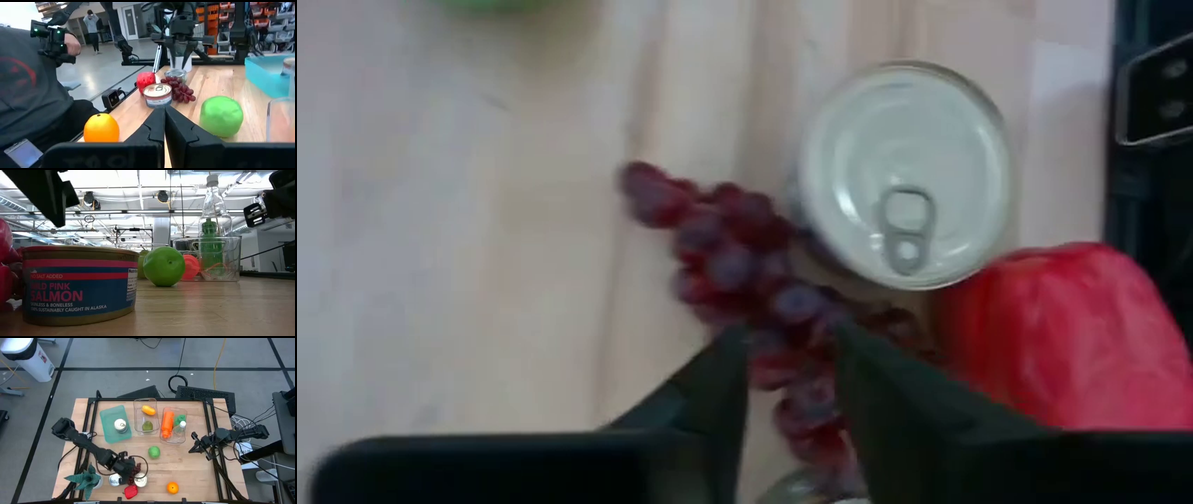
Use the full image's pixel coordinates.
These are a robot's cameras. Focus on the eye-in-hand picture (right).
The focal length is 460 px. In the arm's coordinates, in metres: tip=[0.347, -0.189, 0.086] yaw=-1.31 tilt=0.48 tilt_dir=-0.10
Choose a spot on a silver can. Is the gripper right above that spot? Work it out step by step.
Silver can: at (901, 177)
Spot straight below the gripper: (734, 320)
Offset right in the picture ≈ 0.058 m
Offset up in the picture ≈ 0.055 m
Picture right, in the arm's axes = (cos(yaw), sin(yaw)) = (cos(-1.31), sin(-1.31)) = (0.258, -0.966)
Picture up, in the arm's axes = (-sin(yaw), cos(yaw)) = (0.966, 0.258)
Move = offset right * picture right + offset up * picture up = 0.058 * (0.258, -0.966) + 0.055 * (0.966, 0.258) = (0.068, -0.042) m
Target = tip + move = (0.347, -0.189) + (0.068, -0.042) = (0.415, -0.231) m
Distance to move = sqrt(0.068^2 + (-0.042)^2) = 0.080 m
Lined up (within 0.02 m)? 0.080 >= 0.02, so no
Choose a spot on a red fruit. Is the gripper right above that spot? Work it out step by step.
Red fruit: at (1060, 329)
Spot straight below the gripper: (734, 320)
Offset right in the picture ≈ 0.106 m
Offset up in the picture ≈ -0.002 m
Picture right, in the arm's axes = (cos(yaw), sin(yaw)) = (cos(-1.31), sin(-1.31)) = (0.258, -0.966)
Picture up, in the arm's axes = (-sin(yaw), cos(yaw)) = (0.966, 0.258)
Move = offset right * picture right + offset up * picture up = 0.106 * (0.258, -0.966) + (-0.002) * (0.966, 0.258) = (0.025, -0.103) m
Target = tip + move = (0.347, -0.189) + (0.025, -0.103) = (0.372, -0.292) m
Distance to move = sqrt(0.025^2 + (-0.103)^2) = 0.106 m
Lined up (within 0.02 m)? 0.106 >= 0.02, so no
